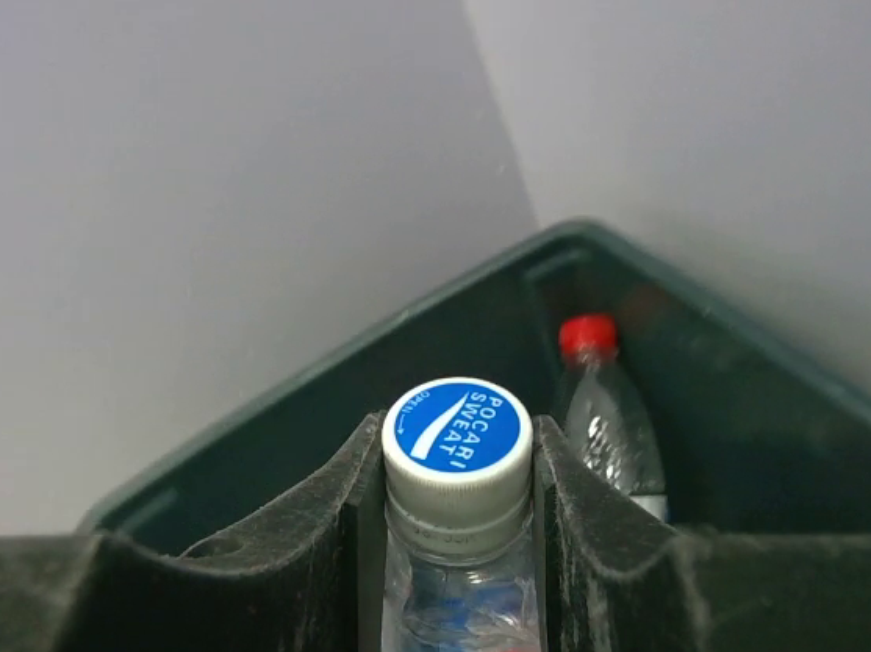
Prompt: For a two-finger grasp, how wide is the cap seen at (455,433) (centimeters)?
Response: 2.7 cm.

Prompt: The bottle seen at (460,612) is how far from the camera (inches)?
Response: 5.1 in.

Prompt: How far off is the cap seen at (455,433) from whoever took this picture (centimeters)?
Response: 12.1 cm.

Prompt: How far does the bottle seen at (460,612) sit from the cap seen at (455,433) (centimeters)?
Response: 4.0 cm.

